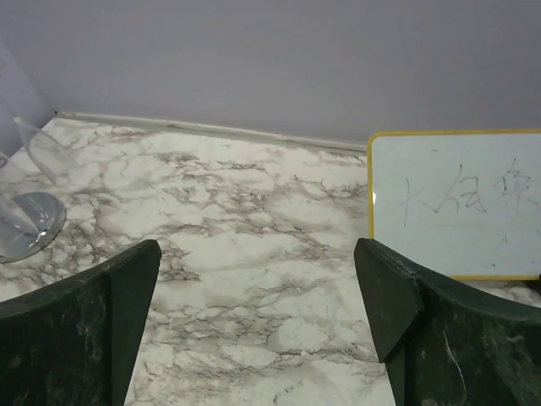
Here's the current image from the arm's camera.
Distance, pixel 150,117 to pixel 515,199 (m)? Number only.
0.746
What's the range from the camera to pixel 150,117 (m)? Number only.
0.800
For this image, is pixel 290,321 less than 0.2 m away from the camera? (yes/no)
No
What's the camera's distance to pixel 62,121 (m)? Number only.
0.816
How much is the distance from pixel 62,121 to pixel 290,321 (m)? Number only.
0.745
